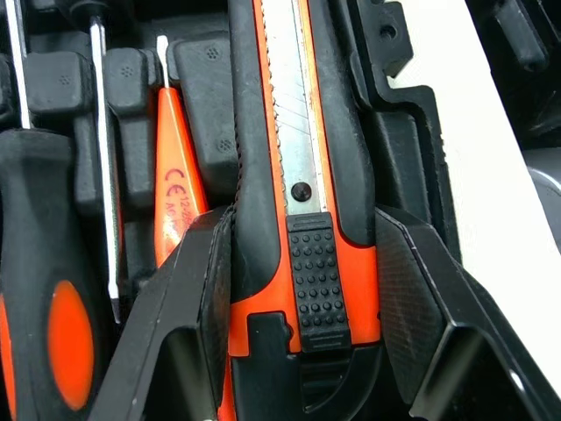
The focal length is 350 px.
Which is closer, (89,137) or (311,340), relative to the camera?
(311,340)

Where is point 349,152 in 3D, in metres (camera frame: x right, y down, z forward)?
(0.017, -0.015, 0.088)

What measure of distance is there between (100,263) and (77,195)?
0.071 feet

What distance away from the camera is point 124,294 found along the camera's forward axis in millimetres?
99

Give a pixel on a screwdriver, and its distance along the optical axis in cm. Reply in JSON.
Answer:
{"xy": [40, 264], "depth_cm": 9.1}

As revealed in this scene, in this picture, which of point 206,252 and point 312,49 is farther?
point 312,49

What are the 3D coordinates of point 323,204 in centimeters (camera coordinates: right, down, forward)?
(1.1, -0.1, 8.4)

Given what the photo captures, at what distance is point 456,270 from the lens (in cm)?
6.2

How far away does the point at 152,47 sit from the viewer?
12.0cm

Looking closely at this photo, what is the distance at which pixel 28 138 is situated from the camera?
0.322 feet

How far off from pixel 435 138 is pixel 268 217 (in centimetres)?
5.8

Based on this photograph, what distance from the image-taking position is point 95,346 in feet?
0.305

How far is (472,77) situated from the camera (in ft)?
0.441

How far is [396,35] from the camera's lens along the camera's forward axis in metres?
0.107

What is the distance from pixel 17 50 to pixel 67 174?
0.043 metres

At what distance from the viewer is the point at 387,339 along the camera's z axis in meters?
0.076

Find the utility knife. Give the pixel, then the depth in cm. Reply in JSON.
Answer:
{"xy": [301, 176], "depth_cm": 8.6}
